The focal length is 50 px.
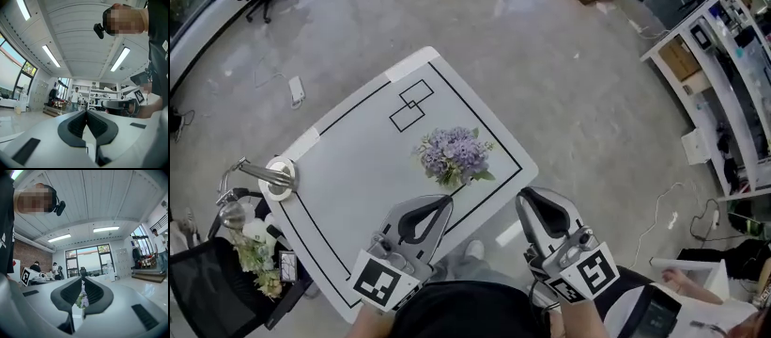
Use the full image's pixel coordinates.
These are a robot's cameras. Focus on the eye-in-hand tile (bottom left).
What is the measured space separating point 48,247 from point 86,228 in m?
3.181

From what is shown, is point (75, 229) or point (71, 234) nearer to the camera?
point (75, 229)

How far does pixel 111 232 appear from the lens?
257.9 centimetres

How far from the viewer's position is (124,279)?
202.8cm

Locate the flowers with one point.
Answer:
[82,301]

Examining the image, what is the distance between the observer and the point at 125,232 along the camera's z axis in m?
2.572

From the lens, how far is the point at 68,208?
1.131 meters

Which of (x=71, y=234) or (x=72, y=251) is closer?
(x=71, y=234)

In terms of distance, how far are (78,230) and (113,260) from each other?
2.860 m

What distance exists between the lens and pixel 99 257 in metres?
3.362

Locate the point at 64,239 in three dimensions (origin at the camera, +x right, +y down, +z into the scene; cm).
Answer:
(-115.7, -86.2, 275.0)

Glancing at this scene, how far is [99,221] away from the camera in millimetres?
1561

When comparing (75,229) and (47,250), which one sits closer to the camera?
(75,229)

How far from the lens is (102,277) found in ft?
9.111

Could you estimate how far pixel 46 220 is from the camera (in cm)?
131.5

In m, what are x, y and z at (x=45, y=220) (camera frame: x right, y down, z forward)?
(-1.379, -1.170, 1.296)

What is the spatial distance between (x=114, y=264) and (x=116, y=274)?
0.664m

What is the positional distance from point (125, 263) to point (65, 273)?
3.982 metres
